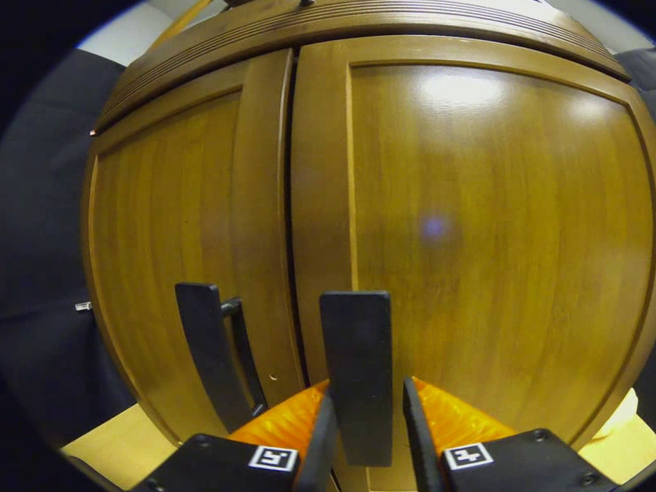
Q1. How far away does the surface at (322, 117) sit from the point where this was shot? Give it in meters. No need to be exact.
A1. Roughly 0.13m.

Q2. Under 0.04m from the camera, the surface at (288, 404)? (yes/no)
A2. No.

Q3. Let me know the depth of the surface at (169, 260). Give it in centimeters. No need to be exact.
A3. Roughly 17cm.

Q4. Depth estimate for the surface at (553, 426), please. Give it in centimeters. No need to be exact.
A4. Roughly 10cm.

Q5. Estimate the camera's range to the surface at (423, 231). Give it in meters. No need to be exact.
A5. Roughly 0.12m.

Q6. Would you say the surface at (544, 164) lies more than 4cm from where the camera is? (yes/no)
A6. Yes.

